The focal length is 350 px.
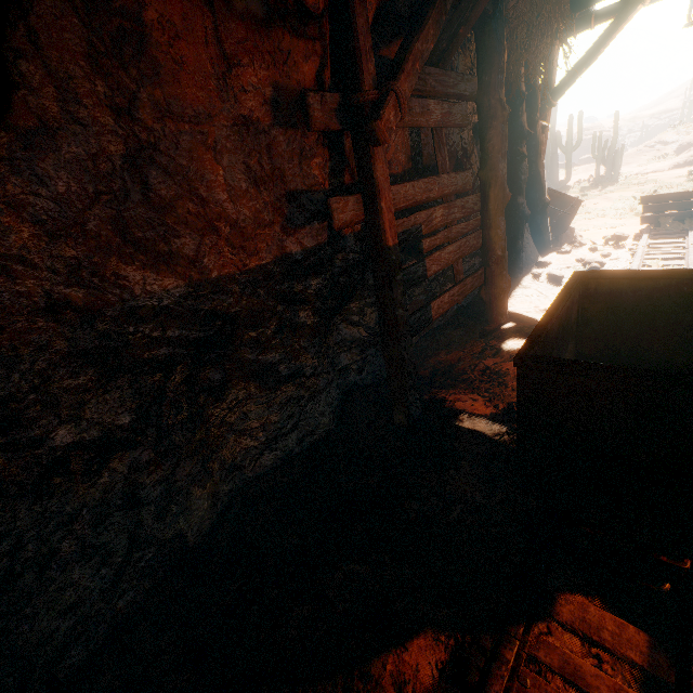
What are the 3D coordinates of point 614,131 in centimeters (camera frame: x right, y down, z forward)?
(1611, -1292, 2083)

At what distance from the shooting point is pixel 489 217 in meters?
4.68

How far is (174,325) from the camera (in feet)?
8.34

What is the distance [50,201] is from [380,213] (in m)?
2.17

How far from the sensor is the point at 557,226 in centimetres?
873

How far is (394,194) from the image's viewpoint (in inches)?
128

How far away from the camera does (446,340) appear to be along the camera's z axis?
17.7 feet

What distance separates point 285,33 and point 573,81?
7.40 metres

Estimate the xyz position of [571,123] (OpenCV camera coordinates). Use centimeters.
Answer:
(1463, -1449, 2256)

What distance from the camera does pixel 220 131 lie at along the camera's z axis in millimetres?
2258

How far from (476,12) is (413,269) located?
2525mm

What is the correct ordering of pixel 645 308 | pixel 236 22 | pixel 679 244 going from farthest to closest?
pixel 679 244
pixel 645 308
pixel 236 22

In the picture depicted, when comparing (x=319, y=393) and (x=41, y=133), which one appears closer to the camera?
(x=41, y=133)

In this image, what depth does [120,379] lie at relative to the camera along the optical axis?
234cm

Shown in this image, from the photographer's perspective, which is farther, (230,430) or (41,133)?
(230,430)

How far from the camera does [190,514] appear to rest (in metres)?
2.82

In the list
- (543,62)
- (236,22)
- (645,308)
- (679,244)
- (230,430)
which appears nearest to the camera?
(236,22)

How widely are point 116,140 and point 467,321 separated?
16.8 ft

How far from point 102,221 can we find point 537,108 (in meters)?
7.19

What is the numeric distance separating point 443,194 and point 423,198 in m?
0.45

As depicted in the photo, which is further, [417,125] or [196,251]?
[417,125]

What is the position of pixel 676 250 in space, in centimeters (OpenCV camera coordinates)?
(628, -183, 660)

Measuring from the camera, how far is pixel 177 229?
7.66 feet
